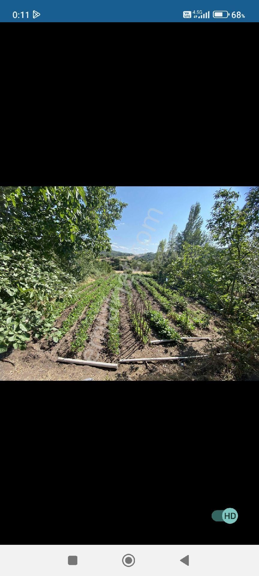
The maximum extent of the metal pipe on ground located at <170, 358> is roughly 8.9 ft.
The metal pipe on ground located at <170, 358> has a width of 0.2 ft.
